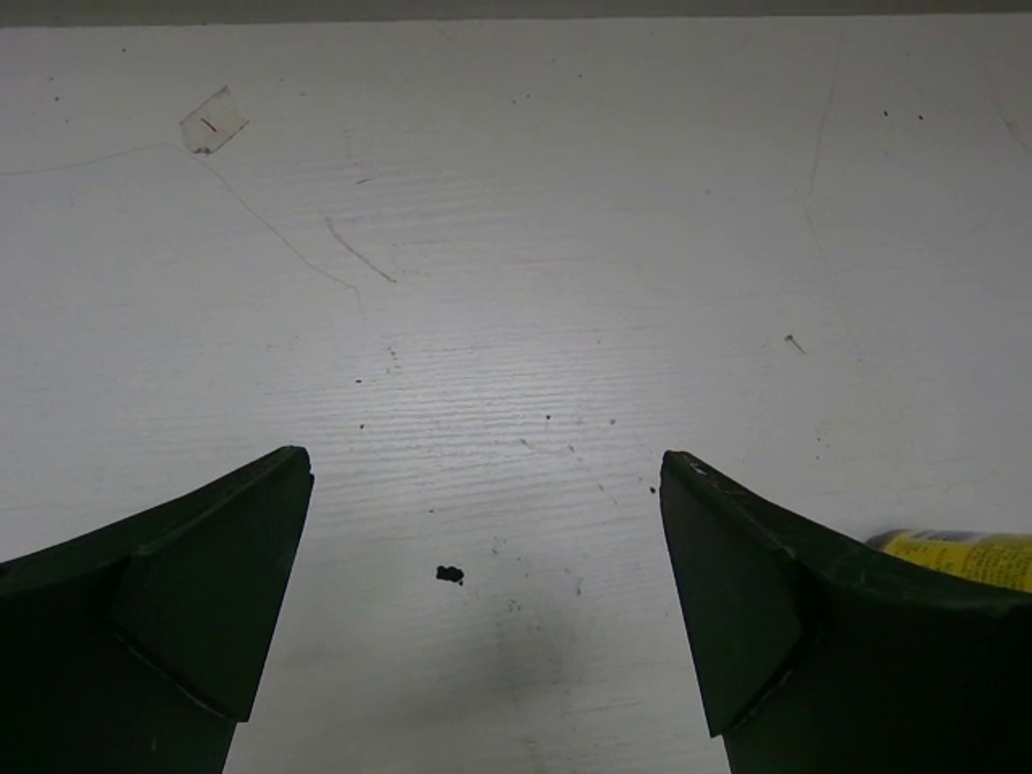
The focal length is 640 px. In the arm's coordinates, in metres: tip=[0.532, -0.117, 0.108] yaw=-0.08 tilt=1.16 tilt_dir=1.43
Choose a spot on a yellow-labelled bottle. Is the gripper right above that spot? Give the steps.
Yellow-labelled bottle: at (997, 560)
Going straight down, the gripper lands at: (456, 503)
Offset right in the image ≈ 0.162 m
Offset up in the image ≈ -0.022 m
Image right, in the arm's axes = (cos(yaw), sin(yaw)) = (cos(-0.08), sin(-0.08)) = (0.997, -0.080)
Image up, in the arm's axes = (-sin(yaw), cos(yaw)) = (0.080, 0.997)
Move = offset right × image right + offset up × image up = 0.162 × (0.997, -0.080) + (-0.022) × (0.080, 0.997) = (0.160, -0.035) m
New position = tip + move = (0.532, -0.117) + (0.160, -0.035) = (0.692, -0.152) m
Distance to move = √(0.160² + (-0.035)²) = 0.164 m
Lined up (within 0.02 m)? 0.164 ≥ 0.02, so no
